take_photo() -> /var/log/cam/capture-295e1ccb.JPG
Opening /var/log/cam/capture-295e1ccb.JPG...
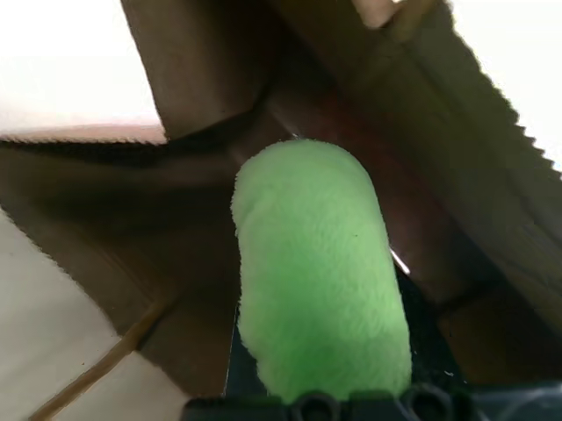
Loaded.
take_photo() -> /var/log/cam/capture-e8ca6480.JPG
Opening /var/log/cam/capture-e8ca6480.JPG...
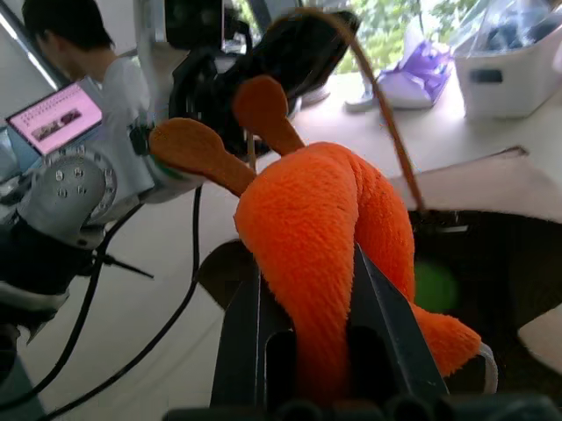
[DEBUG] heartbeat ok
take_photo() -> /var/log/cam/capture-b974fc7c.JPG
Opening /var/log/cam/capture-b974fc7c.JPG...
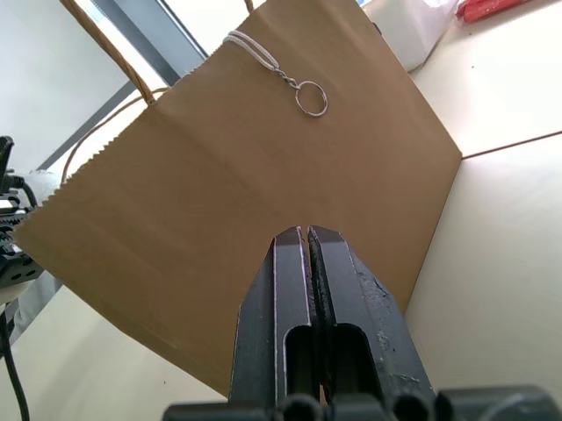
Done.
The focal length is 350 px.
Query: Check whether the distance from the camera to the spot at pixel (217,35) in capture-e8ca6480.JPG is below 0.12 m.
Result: No
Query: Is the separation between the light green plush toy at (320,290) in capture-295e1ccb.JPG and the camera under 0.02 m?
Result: No
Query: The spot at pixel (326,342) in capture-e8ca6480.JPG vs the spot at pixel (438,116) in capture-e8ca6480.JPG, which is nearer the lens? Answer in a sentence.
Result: Between the spot at pixel (326,342) in capture-e8ca6480.JPG and the spot at pixel (438,116) in capture-e8ca6480.JPG, the one closer to the camera is the spot at pixel (326,342) in capture-e8ca6480.JPG.
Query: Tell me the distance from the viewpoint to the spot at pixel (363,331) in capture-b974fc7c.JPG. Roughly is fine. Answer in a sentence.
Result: The estimated depth of the spot at pixel (363,331) in capture-b974fc7c.JPG from the camera is 0.06 m.
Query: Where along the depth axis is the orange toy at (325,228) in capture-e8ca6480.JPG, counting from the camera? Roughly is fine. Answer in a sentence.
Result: The distance between the lens and the orange toy at (325,228) in capture-e8ca6480.JPG is 0.07 m.
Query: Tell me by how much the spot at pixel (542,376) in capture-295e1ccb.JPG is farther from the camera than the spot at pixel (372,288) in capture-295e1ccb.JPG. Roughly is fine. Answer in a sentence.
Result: With the spot at pixel (372,288) in capture-295e1ccb.JPG set to zero depth, the spot at pixel (542,376) in capture-295e1ccb.JPG sits at 0.07 m.
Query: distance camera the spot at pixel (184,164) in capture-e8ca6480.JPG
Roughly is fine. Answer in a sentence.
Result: From where the picture was taken, the spot at pixel (184,164) in capture-e8ca6480.JPG is about 0.13 m away.
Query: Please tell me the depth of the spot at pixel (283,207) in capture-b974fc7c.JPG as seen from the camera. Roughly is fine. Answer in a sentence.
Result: From where the picture was taken, the spot at pixel (283,207) in capture-b974fc7c.JPG is about 0.15 m away.
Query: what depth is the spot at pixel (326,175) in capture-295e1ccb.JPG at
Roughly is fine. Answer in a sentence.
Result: From where the picture was taken, the spot at pixel (326,175) in capture-295e1ccb.JPG is about 0.06 m away.
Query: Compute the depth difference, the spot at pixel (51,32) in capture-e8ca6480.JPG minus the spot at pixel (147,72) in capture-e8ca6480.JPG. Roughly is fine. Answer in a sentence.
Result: The depth gap between the spot at pixel (147,72) in capture-e8ca6480.JPG and the farther spot at pixel (51,32) in capture-e8ca6480.JPG is 0.66 m.
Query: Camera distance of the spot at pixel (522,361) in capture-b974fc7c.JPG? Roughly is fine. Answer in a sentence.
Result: The picture puts the spot at pixel (522,361) in capture-b974fc7c.JPG at a depth of 0.14 m.
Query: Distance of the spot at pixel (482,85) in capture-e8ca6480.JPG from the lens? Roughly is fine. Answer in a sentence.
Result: The depth at the spot at pixel (482,85) in capture-e8ca6480.JPG is 0.42 m.
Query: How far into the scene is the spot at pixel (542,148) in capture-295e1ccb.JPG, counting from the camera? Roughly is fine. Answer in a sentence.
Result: Along the camera's viewing axis, the spot at pixel (542,148) in capture-295e1ccb.JPG is 0.08 m out.
